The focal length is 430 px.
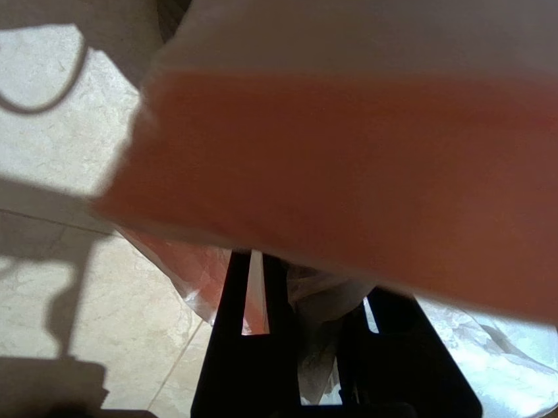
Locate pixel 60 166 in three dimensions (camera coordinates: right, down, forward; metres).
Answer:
(-0.188, -0.036, 0.361)

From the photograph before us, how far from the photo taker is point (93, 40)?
32.0 centimetres

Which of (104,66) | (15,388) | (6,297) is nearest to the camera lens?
(104,66)

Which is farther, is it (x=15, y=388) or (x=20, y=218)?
(x=15, y=388)

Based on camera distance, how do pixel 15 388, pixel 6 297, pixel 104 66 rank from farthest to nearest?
pixel 15 388, pixel 6 297, pixel 104 66

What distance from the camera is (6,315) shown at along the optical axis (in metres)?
0.420

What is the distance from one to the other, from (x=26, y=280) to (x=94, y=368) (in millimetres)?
160

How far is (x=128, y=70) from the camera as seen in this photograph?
340 millimetres

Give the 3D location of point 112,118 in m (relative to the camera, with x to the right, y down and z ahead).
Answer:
(-0.140, -0.076, 0.356)

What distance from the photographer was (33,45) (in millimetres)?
307

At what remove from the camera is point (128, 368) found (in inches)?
20.69

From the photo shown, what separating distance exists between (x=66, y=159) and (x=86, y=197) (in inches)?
1.58

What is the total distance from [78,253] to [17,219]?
0.064m

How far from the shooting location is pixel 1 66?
307mm

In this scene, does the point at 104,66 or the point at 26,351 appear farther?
the point at 26,351

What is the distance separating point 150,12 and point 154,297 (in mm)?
295

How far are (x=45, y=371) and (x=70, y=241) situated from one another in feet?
0.624

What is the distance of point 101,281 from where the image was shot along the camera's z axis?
1.444 ft

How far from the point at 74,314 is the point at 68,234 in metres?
0.108

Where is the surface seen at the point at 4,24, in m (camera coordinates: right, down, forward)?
(-0.192, -0.129, 0.294)

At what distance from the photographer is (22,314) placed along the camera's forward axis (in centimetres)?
42.6

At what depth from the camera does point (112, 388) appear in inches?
21.08

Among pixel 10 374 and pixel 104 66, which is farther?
pixel 10 374
